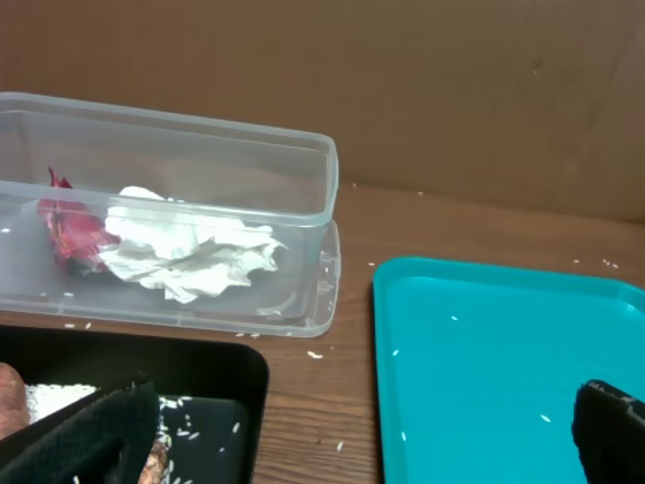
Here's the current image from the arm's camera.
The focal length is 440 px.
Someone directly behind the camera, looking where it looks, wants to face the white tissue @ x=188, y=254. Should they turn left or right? Left
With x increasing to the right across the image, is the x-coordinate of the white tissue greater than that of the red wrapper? Yes
